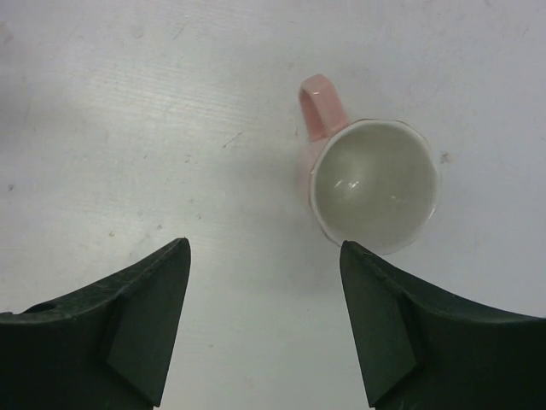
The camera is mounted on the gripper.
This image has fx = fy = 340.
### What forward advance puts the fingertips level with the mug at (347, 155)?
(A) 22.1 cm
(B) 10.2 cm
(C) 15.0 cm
C

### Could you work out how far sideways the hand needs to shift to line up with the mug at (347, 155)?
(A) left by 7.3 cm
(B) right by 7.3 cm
B

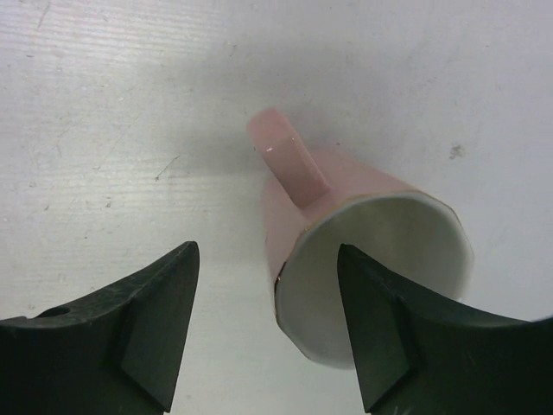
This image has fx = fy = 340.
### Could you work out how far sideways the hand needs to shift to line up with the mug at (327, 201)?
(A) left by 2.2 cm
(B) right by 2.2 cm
B

